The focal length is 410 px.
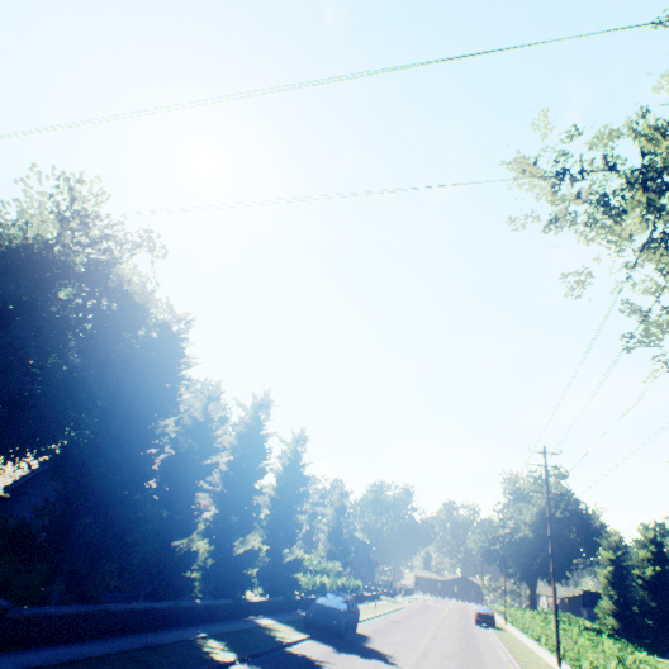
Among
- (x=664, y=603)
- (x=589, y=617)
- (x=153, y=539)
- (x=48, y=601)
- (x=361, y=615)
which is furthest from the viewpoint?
(x=589, y=617)

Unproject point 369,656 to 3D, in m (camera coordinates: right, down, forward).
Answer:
(1.36, 12.52, 15.26)

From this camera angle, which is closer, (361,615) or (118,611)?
(118,611)

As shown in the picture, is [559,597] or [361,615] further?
[559,597]

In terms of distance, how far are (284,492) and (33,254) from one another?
1881cm

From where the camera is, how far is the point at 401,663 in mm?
15141

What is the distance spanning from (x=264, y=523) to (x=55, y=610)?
17.1m

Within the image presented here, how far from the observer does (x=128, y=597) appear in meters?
17.9

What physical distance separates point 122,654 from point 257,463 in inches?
467

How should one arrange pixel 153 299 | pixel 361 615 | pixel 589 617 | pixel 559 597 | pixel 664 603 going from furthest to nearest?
1. pixel 559 597
2. pixel 589 617
3. pixel 664 603
4. pixel 361 615
5. pixel 153 299

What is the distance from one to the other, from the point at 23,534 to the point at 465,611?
67.2 m

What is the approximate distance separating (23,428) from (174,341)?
5.76 metres

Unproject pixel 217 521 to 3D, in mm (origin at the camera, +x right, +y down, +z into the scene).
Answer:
(-5481, 8835, 18931)

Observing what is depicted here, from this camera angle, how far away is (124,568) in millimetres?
12371

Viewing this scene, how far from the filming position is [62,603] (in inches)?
579

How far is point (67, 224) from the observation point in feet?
46.9

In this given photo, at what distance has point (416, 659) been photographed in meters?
16.4

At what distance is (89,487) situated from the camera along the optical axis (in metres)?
12.5

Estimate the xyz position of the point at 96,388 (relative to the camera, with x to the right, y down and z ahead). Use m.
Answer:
(-7.92, 1.85, 13.72)

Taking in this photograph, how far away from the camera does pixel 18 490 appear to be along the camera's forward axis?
22536 millimetres

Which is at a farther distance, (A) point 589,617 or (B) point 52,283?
(A) point 589,617

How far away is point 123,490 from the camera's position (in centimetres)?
1367

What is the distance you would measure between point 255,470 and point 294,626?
7317 mm
